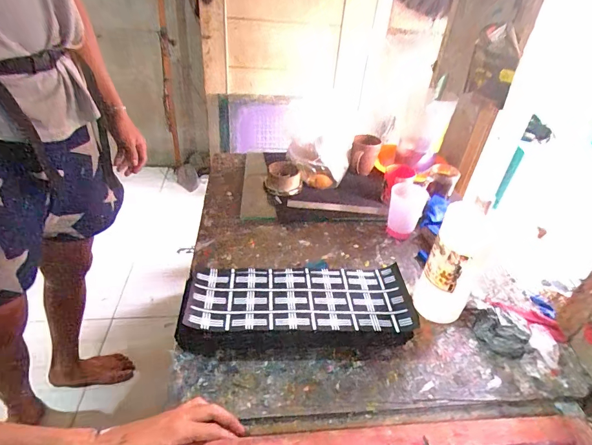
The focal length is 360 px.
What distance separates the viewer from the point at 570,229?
2030 millimetres

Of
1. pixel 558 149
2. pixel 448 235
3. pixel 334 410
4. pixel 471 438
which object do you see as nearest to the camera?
pixel 471 438

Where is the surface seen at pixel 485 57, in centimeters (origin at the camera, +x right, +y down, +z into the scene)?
(45.4, -39.5, 86.0)

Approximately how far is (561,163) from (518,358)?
189.4 cm

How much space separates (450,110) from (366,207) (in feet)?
1.165

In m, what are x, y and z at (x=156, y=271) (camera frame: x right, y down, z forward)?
(-0.617, 0.216, 1.595)

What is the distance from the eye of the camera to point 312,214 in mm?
850

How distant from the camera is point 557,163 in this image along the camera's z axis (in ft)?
6.570

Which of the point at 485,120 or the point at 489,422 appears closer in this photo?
the point at 489,422

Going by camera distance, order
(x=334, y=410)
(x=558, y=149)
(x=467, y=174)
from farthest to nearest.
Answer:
1. (x=558, y=149)
2. (x=467, y=174)
3. (x=334, y=410)

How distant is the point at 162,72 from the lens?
2.010 m

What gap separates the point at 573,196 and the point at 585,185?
7.9 centimetres

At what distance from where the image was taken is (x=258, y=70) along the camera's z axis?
2061 millimetres

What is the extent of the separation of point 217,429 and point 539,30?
2.061m

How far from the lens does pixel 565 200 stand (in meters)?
2.072

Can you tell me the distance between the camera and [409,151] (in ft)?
3.464

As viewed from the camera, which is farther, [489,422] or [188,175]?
[188,175]

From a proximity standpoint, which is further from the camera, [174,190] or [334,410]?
[174,190]

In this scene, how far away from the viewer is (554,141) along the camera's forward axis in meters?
1.971

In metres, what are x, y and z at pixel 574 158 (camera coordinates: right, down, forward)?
(1.535, -0.350, 1.980)

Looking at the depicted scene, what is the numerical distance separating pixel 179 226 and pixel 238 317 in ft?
4.771

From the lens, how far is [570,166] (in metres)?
1.998

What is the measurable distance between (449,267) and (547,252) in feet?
4.661
